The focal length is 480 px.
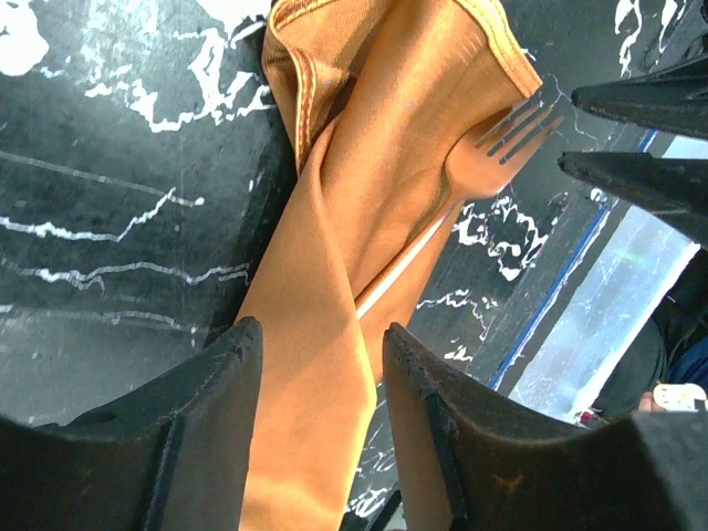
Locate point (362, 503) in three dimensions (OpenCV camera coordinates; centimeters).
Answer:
(0.6, 17.4, 34.7)

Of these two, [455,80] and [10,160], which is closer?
[10,160]

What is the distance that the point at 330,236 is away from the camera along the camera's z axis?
0.150 metres

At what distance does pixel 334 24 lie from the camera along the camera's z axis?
140mm

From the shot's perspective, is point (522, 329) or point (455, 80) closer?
point (455, 80)

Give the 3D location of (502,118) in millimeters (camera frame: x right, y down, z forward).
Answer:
(61, -60, 199)

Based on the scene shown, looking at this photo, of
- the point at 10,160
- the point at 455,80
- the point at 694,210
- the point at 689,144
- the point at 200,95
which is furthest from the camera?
the point at 689,144

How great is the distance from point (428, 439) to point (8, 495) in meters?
0.062

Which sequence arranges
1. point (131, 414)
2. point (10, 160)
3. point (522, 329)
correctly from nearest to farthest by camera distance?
point (131, 414) < point (10, 160) < point (522, 329)

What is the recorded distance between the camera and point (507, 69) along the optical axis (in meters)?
0.171

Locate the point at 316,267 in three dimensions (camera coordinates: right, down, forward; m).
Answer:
(-0.012, 0.001, 0.154)

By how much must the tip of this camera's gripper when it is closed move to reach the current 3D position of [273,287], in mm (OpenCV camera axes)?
(-16, -12, 9)

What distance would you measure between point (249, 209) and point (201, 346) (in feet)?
0.176

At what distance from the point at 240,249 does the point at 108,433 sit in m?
0.104

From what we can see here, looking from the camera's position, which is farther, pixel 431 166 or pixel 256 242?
pixel 431 166

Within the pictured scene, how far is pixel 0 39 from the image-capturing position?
0.093 m

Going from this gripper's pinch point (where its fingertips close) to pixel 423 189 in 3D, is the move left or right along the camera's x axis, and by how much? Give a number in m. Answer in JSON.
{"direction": "right", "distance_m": 0.038}

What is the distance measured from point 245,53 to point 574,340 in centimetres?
50.2

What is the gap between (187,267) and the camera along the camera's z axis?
0.489 ft

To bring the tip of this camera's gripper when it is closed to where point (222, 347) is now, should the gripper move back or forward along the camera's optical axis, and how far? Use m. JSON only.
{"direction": "back", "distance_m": 0.037}

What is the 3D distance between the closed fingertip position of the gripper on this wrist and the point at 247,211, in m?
0.044

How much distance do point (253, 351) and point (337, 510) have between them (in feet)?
0.491

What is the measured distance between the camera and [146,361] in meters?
0.155

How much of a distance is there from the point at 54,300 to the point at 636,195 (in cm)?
21.4

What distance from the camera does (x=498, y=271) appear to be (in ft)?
1.011

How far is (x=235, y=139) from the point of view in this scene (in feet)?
0.458

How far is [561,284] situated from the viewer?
1.306 ft
